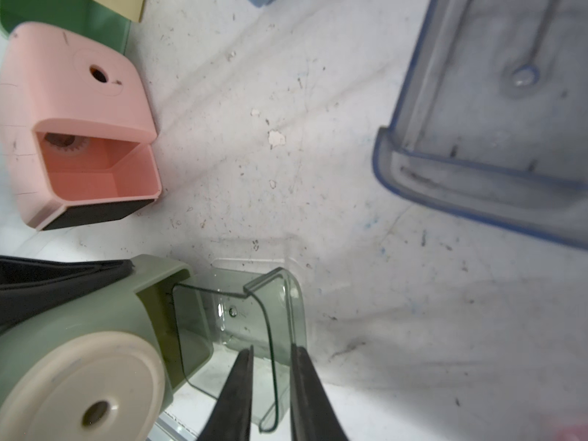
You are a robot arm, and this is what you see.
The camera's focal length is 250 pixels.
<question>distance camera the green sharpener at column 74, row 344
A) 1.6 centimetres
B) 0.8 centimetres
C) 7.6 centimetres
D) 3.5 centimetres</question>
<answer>C</answer>
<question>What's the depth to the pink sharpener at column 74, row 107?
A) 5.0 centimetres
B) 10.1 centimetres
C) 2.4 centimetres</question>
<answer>B</answer>
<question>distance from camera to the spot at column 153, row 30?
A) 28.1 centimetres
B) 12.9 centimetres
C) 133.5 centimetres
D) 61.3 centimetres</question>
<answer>B</answer>
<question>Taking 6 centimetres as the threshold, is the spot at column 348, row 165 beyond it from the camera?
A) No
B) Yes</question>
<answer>B</answer>
